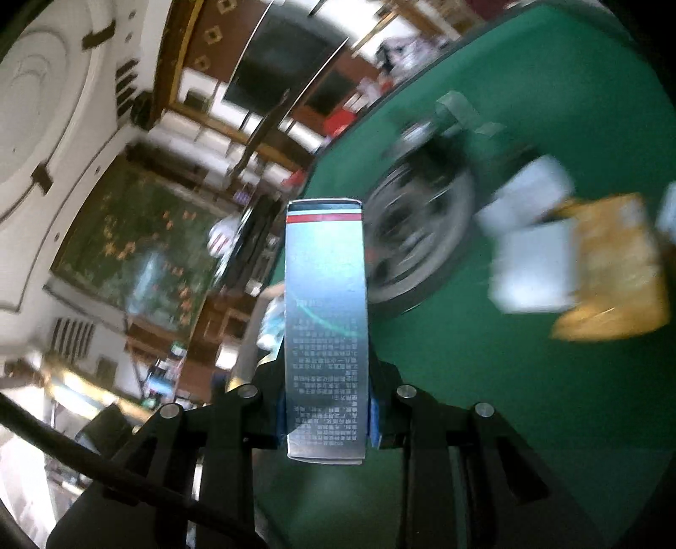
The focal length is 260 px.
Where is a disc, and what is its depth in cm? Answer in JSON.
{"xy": [418, 237], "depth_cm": 22.7}
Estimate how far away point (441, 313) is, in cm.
17.5
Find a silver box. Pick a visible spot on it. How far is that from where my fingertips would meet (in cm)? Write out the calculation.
Where the fingertips would meet: at (327, 350), depth ≈ 12.9 cm
Silver box: at (324, 330), depth ≈ 8.8 cm
Forward = object depth - fingertip depth = 8.8 - 12.9 = -4.1 cm
Right of the fingertips ≈ -0.1 cm
Down from the fingertips ≈ -1.9 cm
Total distance = sqrt(forward^2 + right^2 + down^2) = sqrt((-4.1)^2 + (-0.1)^2 + (-1.9)^2) = 4.5 cm
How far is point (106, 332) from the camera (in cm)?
221.5
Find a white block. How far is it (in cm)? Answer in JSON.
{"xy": [532, 270], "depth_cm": 10.6}
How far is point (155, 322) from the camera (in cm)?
245.2
